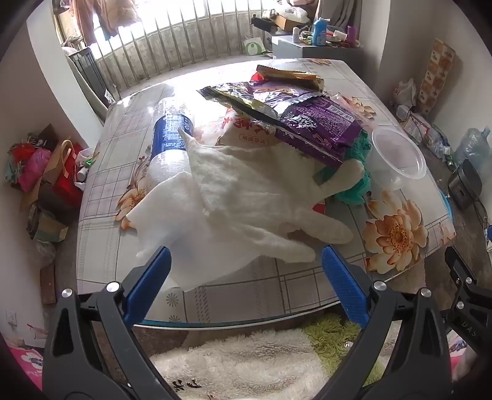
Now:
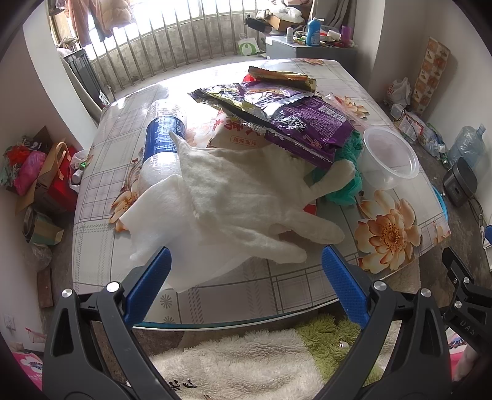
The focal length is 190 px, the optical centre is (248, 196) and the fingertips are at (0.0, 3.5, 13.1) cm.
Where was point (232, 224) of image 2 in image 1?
[242, 222]
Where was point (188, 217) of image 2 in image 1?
[197, 214]
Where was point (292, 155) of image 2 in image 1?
[302, 154]
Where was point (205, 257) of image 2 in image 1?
[213, 255]
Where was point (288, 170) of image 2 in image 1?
[298, 168]
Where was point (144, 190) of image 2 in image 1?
[152, 188]
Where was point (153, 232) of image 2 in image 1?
[160, 230]
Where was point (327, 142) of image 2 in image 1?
[337, 141]
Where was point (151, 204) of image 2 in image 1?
[159, 201]
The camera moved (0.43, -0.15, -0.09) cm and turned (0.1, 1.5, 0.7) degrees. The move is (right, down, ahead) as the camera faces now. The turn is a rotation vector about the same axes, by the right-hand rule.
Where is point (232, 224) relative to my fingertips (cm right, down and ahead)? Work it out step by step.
Match in image 1: (242, 222)
Lens distortion: small
Corrected for the turn = (242, 222) rotated by (-0.1, -1.5, -0.7) degrees = (237, 222)
Disparity in x = 237 - 232 = 5 px, too small to triangulate
Depth by eye ≈ 15.6 cm
Right of the camera = (x - centre x) · depth / focal length = (232 - 248) · 15.6 / 190 = -1.3 cm
Down from the camera = (y - centre y) · depth / focal length = (224 - 196) · 15.6 / 190 = 2.3 cm
From the fingertips = (right, down, depth) - fingertips = (-1.3, 2.3, 15.6) - (0.0, 3.5, 13.1) = (-1.3, -1.2, 2.5) cm
Between the fingers? no
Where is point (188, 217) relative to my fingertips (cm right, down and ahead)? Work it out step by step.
Match in image 1: (197, 214)
Lens distortion: small
Corrected for the turn = (197, 214) rotated by (-0.1, -1.5, -0.7) degrees = (192, 215)
Disparity in x = 192 - 188 = 4 px, too small to triangulate
Depth by eye ≈ 15.2 cm
Right of the camera ≈ -5.0 cm
Down from the camera ≈ 1.7 cm
From the fingertips = (right, down, depth) - fingertips = (-5.0, 1.7, 15.2) - (0.0, 3.5, 13.1) = (-5.0, -1.8, 2.1) cm
Between the fingers? no
